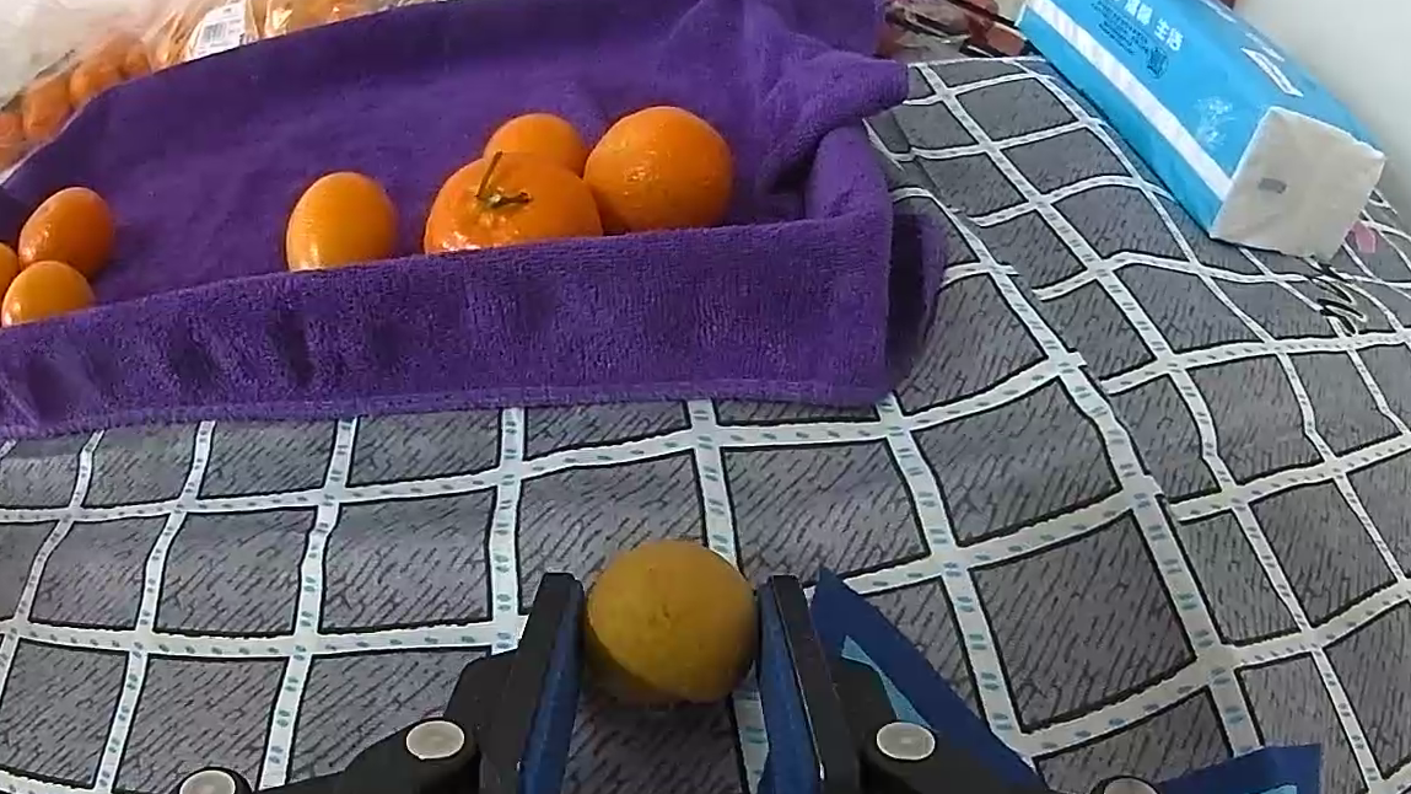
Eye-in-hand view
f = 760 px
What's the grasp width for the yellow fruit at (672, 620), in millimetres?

roughly 26 millimetres

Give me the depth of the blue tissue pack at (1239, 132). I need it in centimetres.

roughly 17.3 centimetres

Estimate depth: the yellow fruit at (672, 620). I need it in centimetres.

roughly 10.5 centimetres

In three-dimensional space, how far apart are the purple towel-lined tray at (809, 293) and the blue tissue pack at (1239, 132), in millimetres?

roughly 159 millimetres

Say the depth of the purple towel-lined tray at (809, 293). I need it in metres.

roughly 0.153 metres

